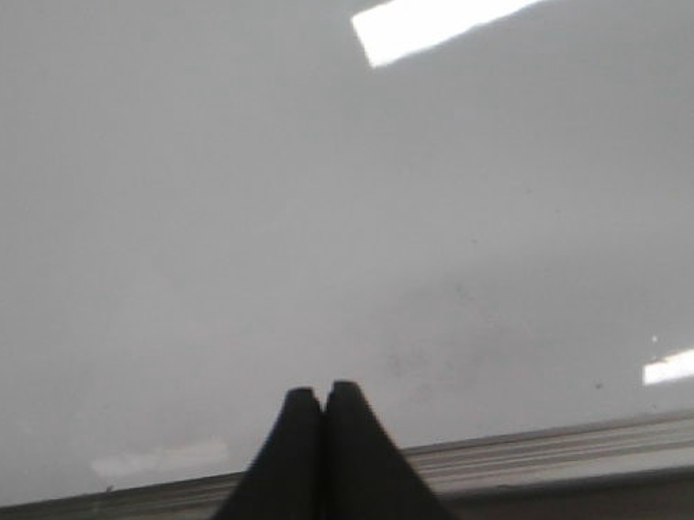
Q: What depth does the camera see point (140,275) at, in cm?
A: 31.1
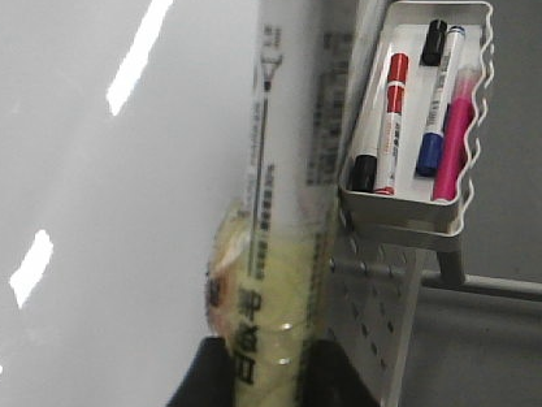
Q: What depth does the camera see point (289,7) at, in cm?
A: 9.5
